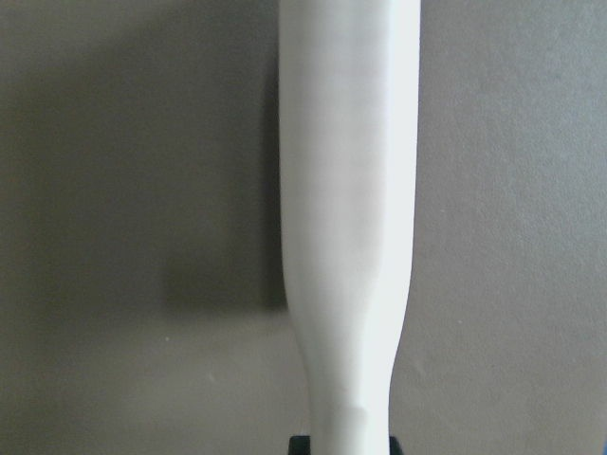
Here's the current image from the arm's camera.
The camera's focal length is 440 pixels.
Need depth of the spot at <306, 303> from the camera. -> The camera sees the spot at <306, 303> at a depth of 12.1 centimeters.
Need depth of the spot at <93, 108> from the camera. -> The camera sees the spot at <93, 108> at a depth of 18.3 centimeters.
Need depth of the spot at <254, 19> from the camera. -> The camera sees the spot at <254, 19> at a depth of 17.9 centimeters.
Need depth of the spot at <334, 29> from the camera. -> The camera sees the spot at <334, 29> at a depth of 12.0 centimeters.
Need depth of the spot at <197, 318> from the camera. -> The camera sees the spot at <197, 318> at a depth of 19.0 centimeters.
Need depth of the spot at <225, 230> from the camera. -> The camera sees the spot at <225, 230> at a depth of 18.7 centimeters.
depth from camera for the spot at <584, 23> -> From where the picture was taken, the spot at <584, 23> is about 17.9 centimeters away.
